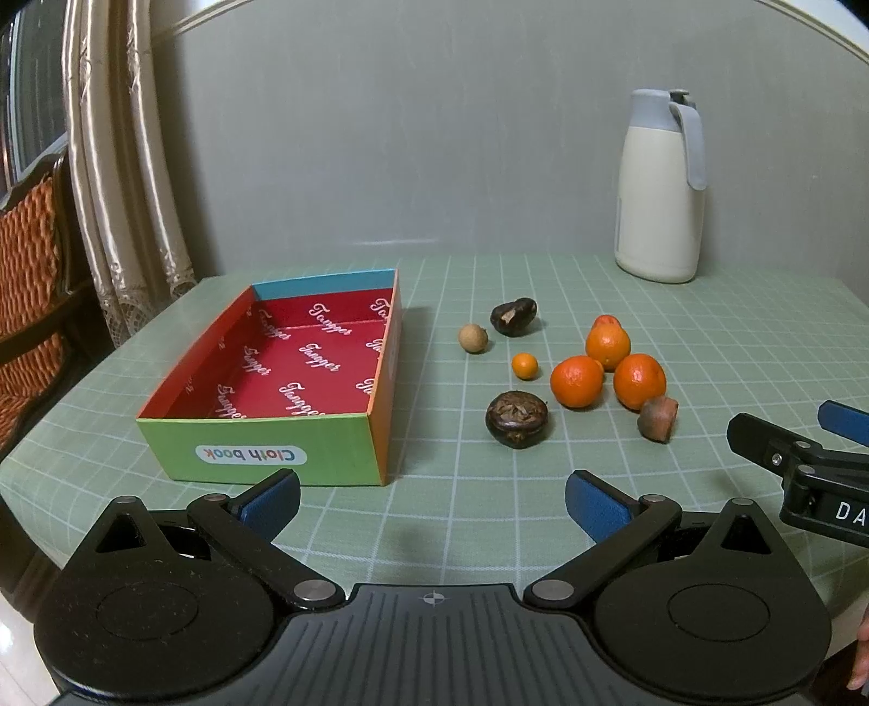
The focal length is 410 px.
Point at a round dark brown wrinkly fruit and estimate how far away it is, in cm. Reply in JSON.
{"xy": [517, 415], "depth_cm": 25.8}
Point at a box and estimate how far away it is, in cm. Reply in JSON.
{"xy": [288, 380], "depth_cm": 34.9}
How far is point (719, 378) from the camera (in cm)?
30.4
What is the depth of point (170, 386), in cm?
26.5
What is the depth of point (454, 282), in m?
0.52
